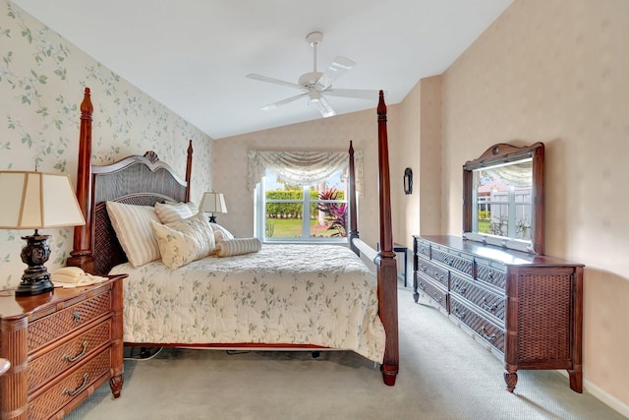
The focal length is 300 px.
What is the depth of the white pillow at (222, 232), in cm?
317.4
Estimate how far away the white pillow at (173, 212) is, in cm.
282.2
